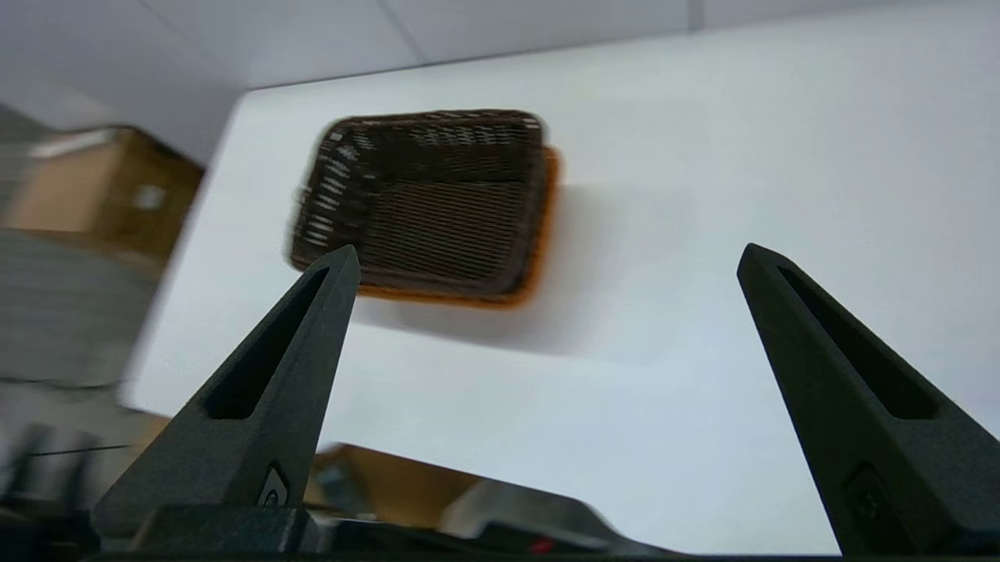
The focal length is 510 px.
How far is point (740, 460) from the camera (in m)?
0.484
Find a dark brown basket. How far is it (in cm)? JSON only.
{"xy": [425, 190], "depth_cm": 71.8}
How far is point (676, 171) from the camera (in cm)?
62.3
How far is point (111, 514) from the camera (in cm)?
6.2
